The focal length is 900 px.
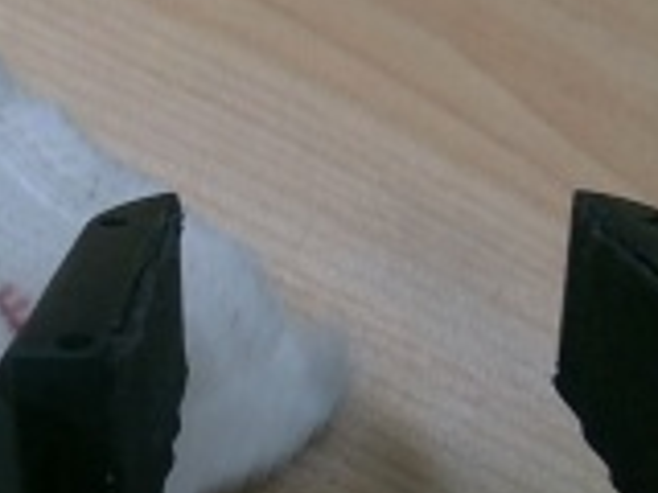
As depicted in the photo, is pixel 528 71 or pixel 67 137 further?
pixel 528 71

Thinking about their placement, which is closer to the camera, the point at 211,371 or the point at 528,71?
the point at 211,371

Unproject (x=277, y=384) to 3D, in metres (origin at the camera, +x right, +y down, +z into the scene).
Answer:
(-0.006, 0.017, 0.110)

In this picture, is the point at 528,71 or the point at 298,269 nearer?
the point at 298,269

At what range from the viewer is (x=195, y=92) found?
0.145 meters

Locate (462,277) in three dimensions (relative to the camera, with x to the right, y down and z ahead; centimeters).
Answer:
(2.1, 0.5, 14.3)

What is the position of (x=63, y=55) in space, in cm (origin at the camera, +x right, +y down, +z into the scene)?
(-4.3, -3.1, 14.2)

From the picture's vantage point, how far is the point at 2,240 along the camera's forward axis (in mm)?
115

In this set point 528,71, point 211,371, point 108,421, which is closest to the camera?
point 108,421

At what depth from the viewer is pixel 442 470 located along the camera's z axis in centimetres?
13.0

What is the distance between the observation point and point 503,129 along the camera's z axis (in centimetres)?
15.6

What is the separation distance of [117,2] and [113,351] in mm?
97

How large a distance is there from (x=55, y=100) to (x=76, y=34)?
0.043 feet

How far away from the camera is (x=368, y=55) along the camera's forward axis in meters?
0.156

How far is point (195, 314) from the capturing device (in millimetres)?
108

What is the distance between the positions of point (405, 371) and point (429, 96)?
0.050 meters

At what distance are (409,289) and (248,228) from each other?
1.05 inches

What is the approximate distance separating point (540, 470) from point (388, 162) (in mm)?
53

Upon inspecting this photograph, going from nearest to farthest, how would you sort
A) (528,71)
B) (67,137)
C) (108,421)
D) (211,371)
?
(108,421) → (211,371) → (67,137) → (528,71)

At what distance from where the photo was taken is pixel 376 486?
126 millimetres

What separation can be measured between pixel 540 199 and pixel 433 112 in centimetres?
2.3

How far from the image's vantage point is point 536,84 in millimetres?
162

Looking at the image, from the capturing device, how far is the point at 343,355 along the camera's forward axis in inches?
5.24
